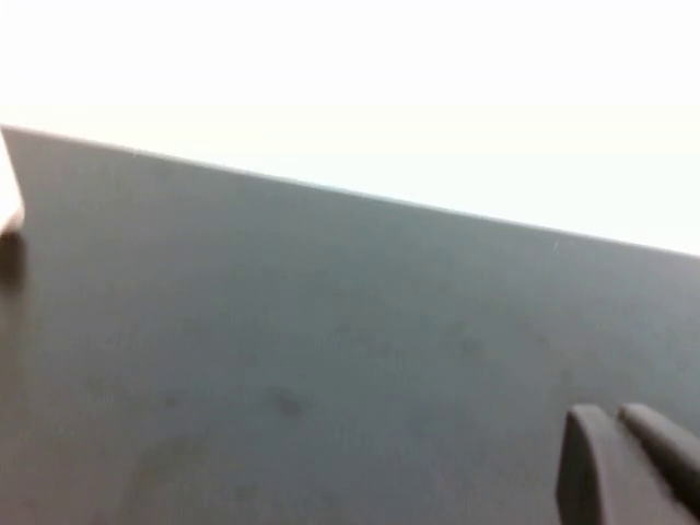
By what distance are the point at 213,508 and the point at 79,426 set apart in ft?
0.205

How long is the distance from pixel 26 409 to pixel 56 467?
3.2cm

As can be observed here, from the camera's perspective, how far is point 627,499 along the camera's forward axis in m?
0.084

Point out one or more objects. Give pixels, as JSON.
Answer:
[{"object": "pouch", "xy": [8, 198]}]

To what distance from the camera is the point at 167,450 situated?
0.815ft

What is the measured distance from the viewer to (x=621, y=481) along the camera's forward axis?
0.288 ft

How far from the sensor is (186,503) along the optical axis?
231 millimetres

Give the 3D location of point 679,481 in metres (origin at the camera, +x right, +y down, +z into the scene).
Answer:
(0.047, 0.029, 0.092)

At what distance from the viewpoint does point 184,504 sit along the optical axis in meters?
0.231

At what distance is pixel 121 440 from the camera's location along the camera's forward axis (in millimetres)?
249

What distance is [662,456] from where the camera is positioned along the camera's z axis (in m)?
0.096

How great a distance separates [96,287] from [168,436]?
10.0 centimetres

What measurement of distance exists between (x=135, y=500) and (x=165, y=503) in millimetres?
10

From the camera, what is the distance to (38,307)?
301mm

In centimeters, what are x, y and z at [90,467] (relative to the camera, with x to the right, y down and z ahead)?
(-8.9, 7.1, 23.7)
